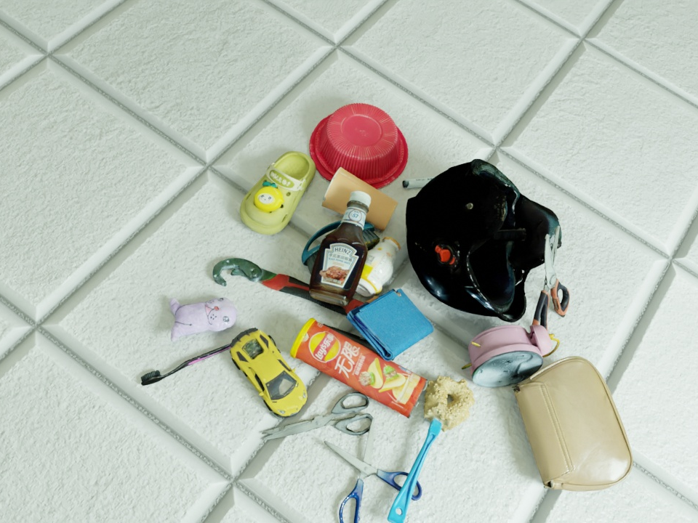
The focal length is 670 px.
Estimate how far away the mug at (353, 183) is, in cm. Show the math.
Opposite edges: (328, 185), (391, 216)
Actual size parallel to the image plane ≈ 12.7 cm
Apparent size = sqrt((391 - 328)^2 + (216 - 185)^2) = 70 px
Distance from the camera = focal length * actual size / apparent size = 670 * 12.7 / 70 = 121.6 cm
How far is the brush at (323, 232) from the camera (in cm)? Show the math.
Opposite edges: (301, 255), (375, 228)
Actual size parallel to the image plane ≈ 13.7 cm
Apparent size = sqrt((375 - 301)^2 + (255 - 228)^2) = 79 px
Distance from the camera = focal length * actual size / apparent size = 670 * 13.7 / 79 = 116.2 cm
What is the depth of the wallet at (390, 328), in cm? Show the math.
Opposite edges: (364, 304), (405, 351)
Actual size parallel to the image plane ≈ 10.2 cm
Apparent size = sqrt((405 - 364)^2 + (351 - 304)^2) = 62 px
Distance from the camera = focal length * actual size / apparent size = 670 * 10.2 / 62 = 110.2 cm
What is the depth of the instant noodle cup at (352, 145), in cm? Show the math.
Opposite edges: (308, 145), (407, 145)
Actual size parallel to the image plane ≈ 18.7 cm
Apparent size = 407 - 308 = 99 px
Distance from the camera = focal length * actual size / apparent size = 670 * 18.7 / 99 = 126.6 cm
